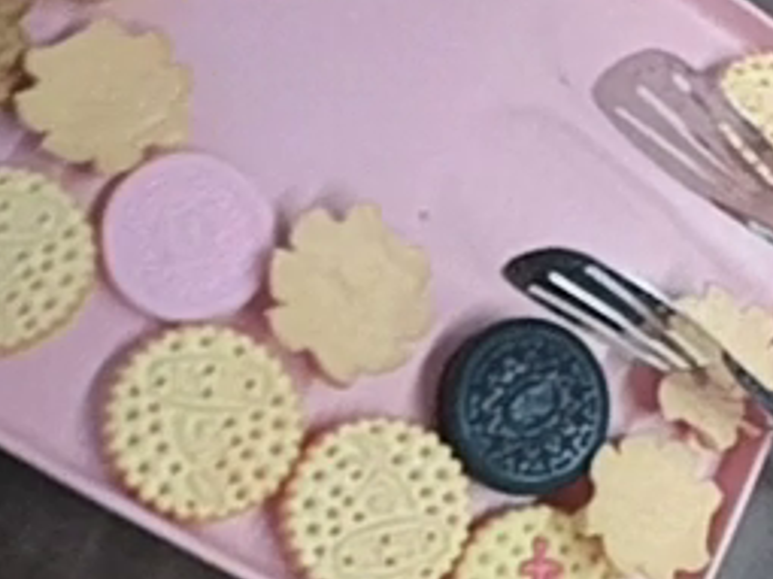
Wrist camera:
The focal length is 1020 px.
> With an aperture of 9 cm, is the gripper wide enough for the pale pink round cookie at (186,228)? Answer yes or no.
yes
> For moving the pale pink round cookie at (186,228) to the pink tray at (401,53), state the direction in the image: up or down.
up
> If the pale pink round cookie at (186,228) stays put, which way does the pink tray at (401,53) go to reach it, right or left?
left
